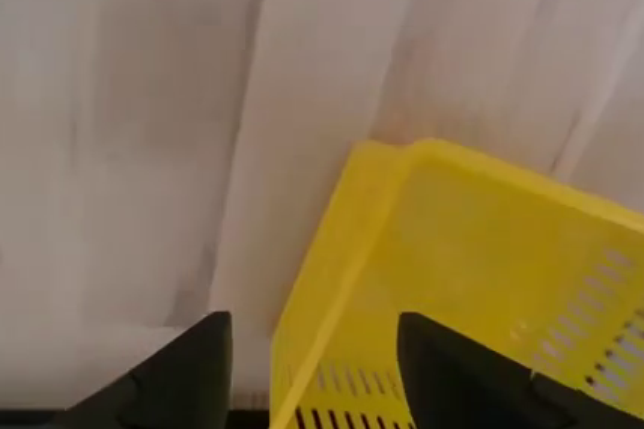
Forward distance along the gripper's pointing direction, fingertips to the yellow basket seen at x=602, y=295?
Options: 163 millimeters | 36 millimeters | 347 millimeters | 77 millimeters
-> 77 millimeters
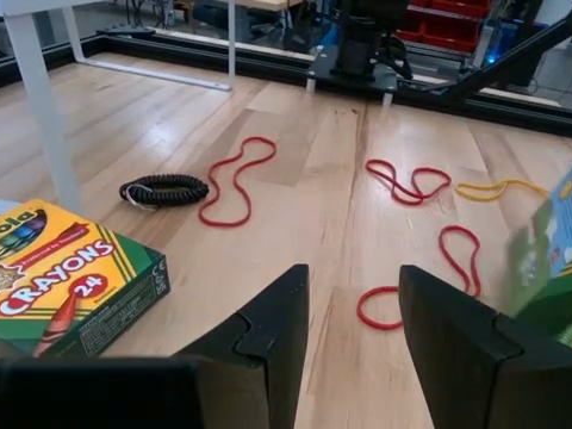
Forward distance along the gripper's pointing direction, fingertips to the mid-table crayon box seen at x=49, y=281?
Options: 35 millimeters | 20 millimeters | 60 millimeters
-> 60 millimeters
